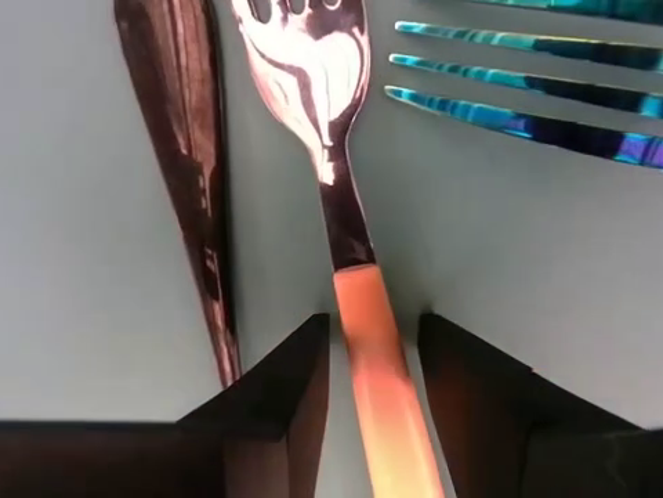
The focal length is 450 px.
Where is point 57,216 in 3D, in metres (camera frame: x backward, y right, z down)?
(-0.095, -0.059, -0.007)

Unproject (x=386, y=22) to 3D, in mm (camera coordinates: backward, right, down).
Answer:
(-75, 9, -38)

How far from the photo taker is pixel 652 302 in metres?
0.094

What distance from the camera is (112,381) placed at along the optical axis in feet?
0.370

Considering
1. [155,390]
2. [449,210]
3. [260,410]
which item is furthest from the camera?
[155,390]

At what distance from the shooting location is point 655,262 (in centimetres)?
9.1

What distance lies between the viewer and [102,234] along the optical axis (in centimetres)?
9.6

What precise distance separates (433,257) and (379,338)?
0.066 ft

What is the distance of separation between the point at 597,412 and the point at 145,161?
8.8 centimetres

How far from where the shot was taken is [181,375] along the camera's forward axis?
110 mm

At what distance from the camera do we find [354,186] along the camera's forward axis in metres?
0.086

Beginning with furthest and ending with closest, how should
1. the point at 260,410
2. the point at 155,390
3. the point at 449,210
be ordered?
the point at 155,390 > the point at 449,210 > the point at 260,410

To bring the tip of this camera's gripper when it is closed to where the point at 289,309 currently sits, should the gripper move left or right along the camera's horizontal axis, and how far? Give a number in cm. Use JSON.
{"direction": "left", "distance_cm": 2.0}

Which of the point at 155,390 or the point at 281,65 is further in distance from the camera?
the point at 155,390

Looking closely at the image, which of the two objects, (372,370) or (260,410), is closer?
(260,410)

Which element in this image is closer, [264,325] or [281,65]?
[281,65]

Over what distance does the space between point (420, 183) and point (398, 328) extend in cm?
3.4

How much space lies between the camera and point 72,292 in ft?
0.337

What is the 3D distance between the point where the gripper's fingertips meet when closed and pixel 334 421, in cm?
2.6

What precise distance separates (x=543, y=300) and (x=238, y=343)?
0.227 feet

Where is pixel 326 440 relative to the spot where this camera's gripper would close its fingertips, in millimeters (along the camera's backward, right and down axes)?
(-6, -12, 30)

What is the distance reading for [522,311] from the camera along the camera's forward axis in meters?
0.097

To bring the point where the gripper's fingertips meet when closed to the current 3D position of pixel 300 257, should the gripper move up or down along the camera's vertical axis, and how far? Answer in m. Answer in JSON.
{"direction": "up", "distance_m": 0.018}

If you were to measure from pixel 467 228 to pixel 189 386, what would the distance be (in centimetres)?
7.7

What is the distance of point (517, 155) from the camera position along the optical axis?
3.30 inches

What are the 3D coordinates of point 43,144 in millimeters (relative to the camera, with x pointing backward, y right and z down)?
(-89, -58, -21)

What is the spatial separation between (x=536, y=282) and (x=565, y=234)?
0.038ft
